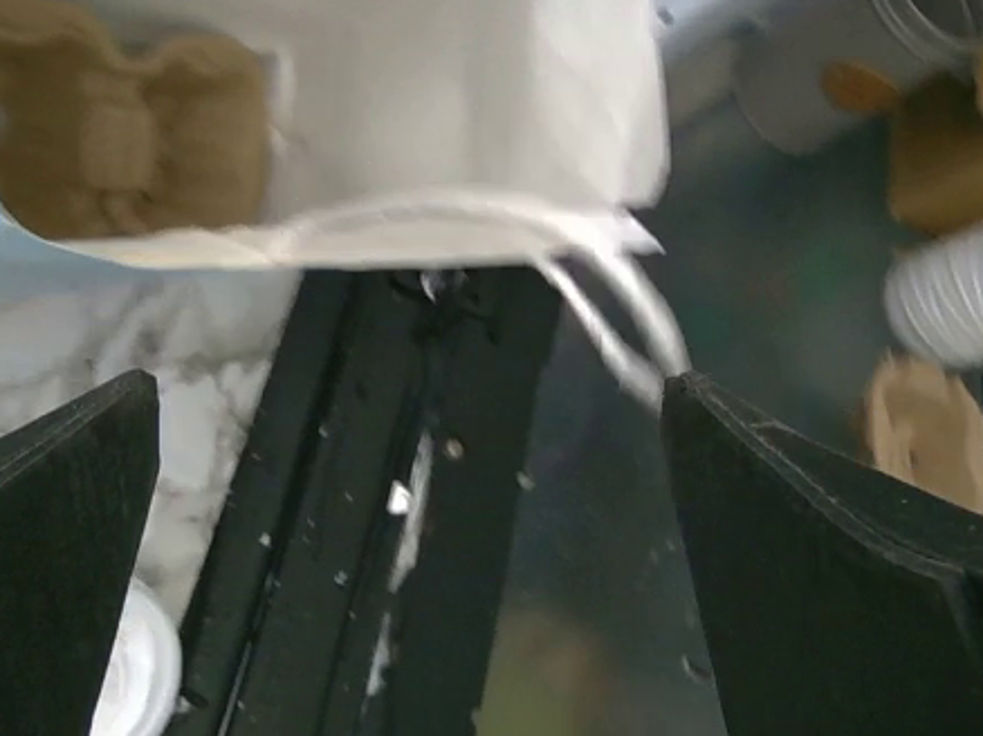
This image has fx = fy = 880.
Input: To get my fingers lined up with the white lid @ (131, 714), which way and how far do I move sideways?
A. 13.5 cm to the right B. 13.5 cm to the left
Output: B
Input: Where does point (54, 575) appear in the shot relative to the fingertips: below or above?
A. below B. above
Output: A
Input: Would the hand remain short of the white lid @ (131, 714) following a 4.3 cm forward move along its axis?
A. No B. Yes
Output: A
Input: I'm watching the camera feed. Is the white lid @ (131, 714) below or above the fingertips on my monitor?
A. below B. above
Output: A
